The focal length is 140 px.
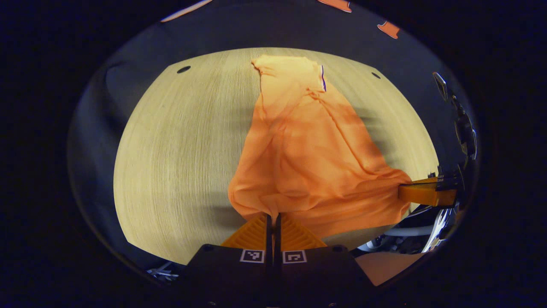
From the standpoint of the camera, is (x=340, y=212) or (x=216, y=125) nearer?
(x=340, y=212)

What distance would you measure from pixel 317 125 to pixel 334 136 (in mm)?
40

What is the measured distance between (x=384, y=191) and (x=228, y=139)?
0.998 feet

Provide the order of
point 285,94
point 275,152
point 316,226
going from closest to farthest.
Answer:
point 316,226 → point 275,152 → point 285,94

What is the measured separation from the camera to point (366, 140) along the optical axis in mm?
233

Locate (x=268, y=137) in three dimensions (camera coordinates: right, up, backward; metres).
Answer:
(-0.008, 0.037, -0.220)

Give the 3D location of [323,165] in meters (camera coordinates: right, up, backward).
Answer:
(0.077, -0.015, -0.201)

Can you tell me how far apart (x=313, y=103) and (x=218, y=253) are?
31.3cm

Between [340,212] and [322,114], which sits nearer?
[340,212]

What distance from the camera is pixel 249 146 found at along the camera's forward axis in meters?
0.215

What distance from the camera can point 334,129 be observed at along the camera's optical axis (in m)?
0.236

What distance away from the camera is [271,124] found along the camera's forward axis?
9.18 inches

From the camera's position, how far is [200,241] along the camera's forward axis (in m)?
0.153

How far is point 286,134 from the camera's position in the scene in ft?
0.736

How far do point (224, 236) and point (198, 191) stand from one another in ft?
0.294

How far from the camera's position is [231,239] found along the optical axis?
90 mm

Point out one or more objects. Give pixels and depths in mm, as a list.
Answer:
- shirt (307, 158): 205 mm

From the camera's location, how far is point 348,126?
24.3cm
